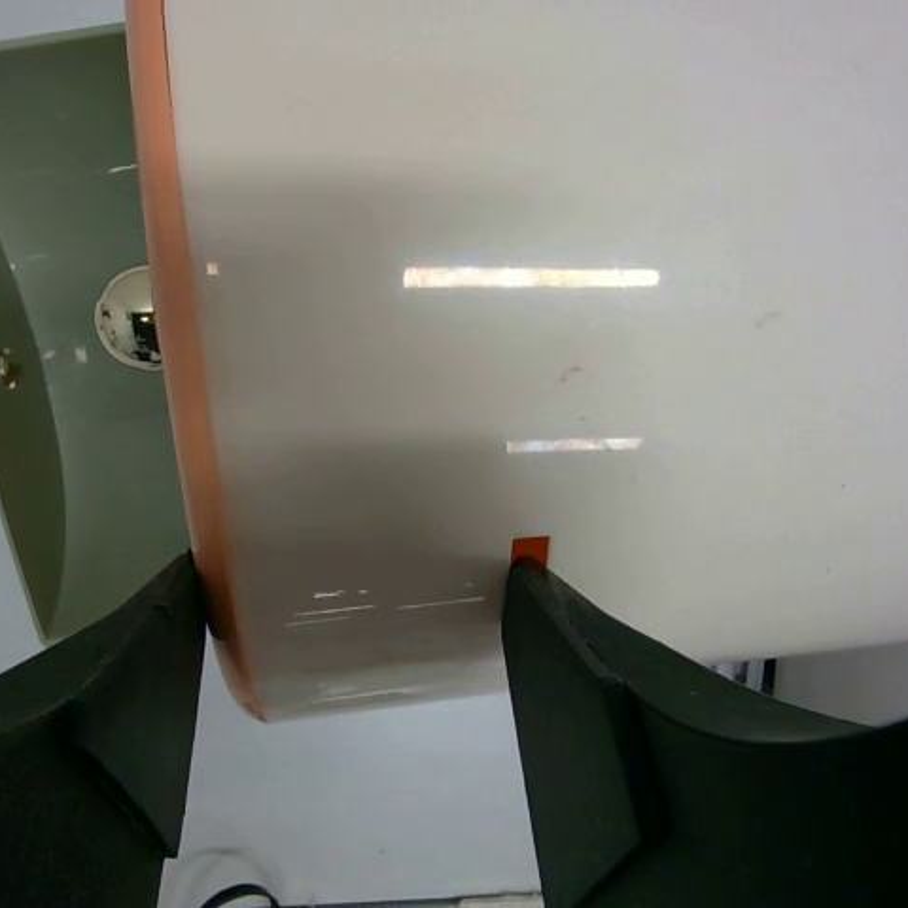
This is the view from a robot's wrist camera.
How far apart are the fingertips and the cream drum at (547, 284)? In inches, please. 2.6
